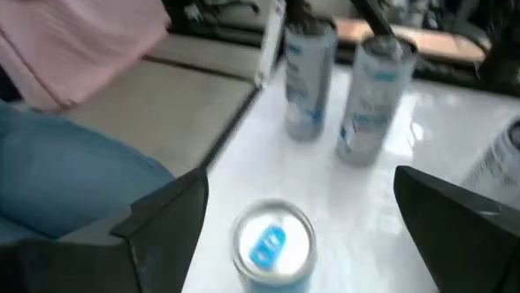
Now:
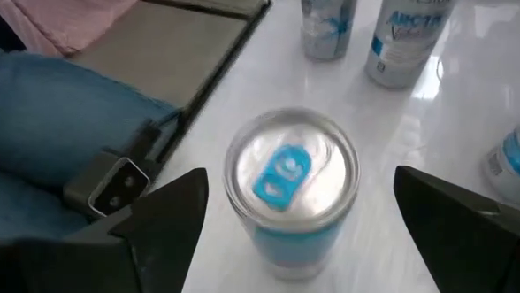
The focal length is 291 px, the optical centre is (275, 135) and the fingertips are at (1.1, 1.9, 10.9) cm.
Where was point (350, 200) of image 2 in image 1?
[312, 264]
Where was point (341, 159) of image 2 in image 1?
[306, 235]
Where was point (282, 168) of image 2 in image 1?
[268, 242]
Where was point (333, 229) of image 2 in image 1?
[303, 284]
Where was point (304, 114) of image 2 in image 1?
[282, 204]
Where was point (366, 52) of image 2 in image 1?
[336, 136]
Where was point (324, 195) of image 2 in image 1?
[295, 260]
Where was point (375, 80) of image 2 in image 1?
[344, 158]
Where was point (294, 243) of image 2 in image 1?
[276, 292]
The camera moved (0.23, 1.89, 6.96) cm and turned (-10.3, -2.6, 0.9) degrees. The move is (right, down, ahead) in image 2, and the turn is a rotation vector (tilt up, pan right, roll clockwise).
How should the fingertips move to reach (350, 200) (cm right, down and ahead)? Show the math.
Match in image 1: (312, 264)
Lens distortion: small
Corrected for the turn = (312, 264) rotated by (10.3, 2.6, -0.9) degrees = (324, 205)
Parallax in x = 324 - 350 = -26 px
Pixels from centre = 324 - 275 = 49 px
Depth = (focal length × move right - pixels from centre × move ahead) / parallax = (291 × 0.23 - 49 × 6.96) / (-26) = (66.93 - 341.04) / (-26) = -274.11 / (-26) = 10.5 cm
Right of the camera = (x - centre x) × depth / focal length = (350 - 275) × 10.5 / 291 = 2.7 cm
Down from the camera = (y - centre y) × depth / focal length = (200 - 135) × 10.5 / 291 = 2.3 cm
Offset = (right, down, depth) - fingertips = (2.7, 2.3, 10.5) - (1.1, 1.9, 10.9) = (1.6, 0.4, -0.4) cm
Between the fingers? yes
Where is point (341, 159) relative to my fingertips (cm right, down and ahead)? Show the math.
Match in image 1: (306, 235)
Lens distortion: small
Corrected for the turn = (306, 235) rotated by (10.3, 2.6, -0.9) degrees = (319, 179)
Parallax in x = 319 - 341 = -22 px
Pixels from centre = 319 - 275 = 44 px
Depth = (focal length × move right - pixels from centre × move ahead) / parallax = (291 × 0.23 - 44 × 6.96) / (-22) = (66.93 - 306.24) / (-22) = -239.31 / (-22) = 10.9 cm
Right of the camera = (x - centre x) × depth / focal length = (341 - 275) × 10.9 / 291 = 2.5 cm
Down from the camera = (y - centre y) × depth / focal length = (159 - 135) × 10.9 / 291 = 0.9 cm
Offset = (right, down, depth) - fingertips = (2.5, 0.9, 10.9) - (1.1, 1.9, 10.9) = (1.4, -1.0, 0.0) cm
Between the fingers? yes
